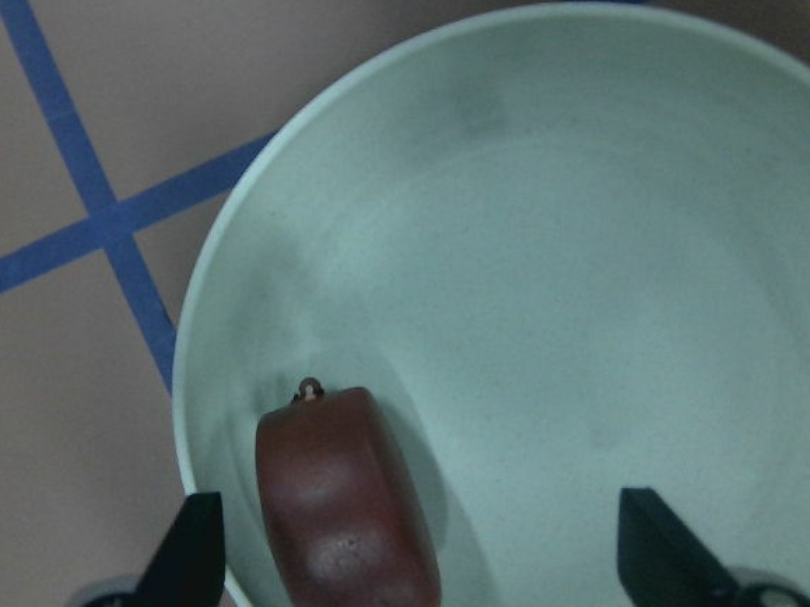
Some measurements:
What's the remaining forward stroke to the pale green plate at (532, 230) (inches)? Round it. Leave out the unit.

1

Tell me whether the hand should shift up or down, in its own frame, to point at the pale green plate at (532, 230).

up

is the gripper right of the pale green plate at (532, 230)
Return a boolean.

False

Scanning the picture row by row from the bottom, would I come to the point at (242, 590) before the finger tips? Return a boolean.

True

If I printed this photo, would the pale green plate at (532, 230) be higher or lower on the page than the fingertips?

Higher

